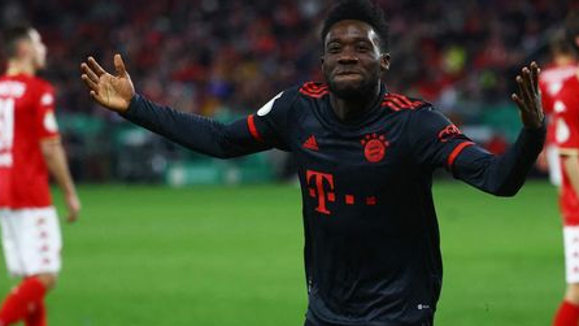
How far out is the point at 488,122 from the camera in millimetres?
57740

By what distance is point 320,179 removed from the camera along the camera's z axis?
9913mm

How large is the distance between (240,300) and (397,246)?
16.1 meters

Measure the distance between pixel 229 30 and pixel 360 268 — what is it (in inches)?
2529

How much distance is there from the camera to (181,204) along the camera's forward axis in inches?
1968

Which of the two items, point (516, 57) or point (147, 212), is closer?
point (147, 212)

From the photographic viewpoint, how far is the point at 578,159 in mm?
16293

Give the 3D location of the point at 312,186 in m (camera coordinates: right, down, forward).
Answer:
(0.08, 0.08, 9.98)

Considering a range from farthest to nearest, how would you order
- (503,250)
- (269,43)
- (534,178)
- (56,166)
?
(269,43), (534,178), (503,250), (56,166)

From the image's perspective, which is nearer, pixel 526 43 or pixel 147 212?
pixel 147 212

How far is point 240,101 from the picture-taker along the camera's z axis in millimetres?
64594

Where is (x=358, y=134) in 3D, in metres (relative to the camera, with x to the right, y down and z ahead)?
(0.24, -0.10, 9.80)

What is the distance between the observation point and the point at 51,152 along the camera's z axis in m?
19.3

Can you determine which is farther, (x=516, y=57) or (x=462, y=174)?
(x=516, y=57)

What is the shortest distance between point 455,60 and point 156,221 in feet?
71.3

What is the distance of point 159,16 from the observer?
7815 cm

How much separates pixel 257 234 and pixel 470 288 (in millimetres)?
11752

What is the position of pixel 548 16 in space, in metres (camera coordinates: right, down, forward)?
(6.01, -3.41, 64.89)

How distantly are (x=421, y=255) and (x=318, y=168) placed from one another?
0.48 m

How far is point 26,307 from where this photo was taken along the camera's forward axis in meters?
18.7

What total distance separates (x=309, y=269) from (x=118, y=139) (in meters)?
53.2

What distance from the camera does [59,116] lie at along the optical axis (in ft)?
218

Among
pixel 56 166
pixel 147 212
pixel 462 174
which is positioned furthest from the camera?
pixel 147 212
